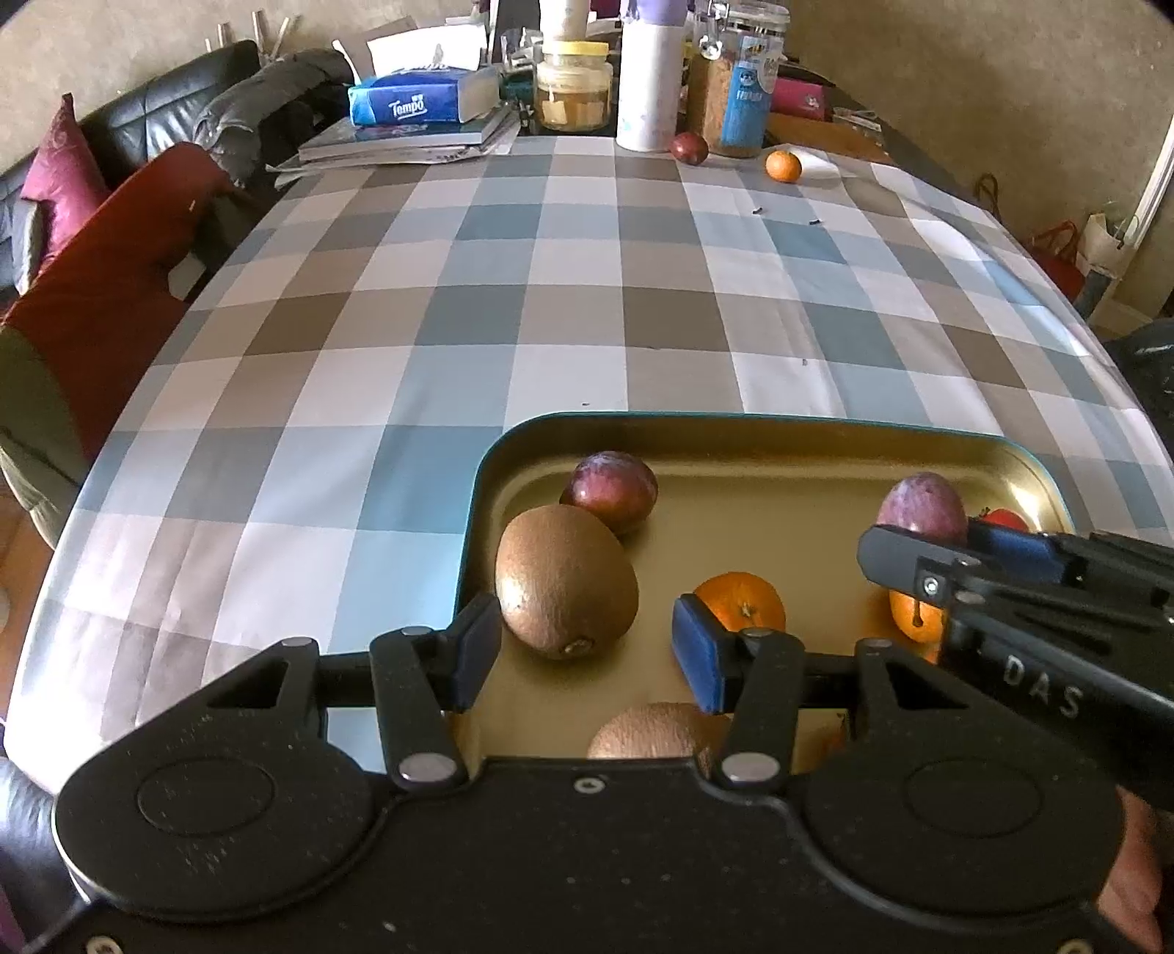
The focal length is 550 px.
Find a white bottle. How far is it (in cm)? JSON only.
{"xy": [650, 81], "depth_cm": 45.6}
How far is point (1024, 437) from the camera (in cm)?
29.9
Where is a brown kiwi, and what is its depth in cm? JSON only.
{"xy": [566, 580], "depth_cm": 18.5}
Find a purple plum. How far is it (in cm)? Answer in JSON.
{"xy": [610, 489], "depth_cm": 22.3}
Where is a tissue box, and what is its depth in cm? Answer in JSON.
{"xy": [423, 100], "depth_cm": 50.5}
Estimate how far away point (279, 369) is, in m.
0.308
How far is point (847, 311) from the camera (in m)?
0.361
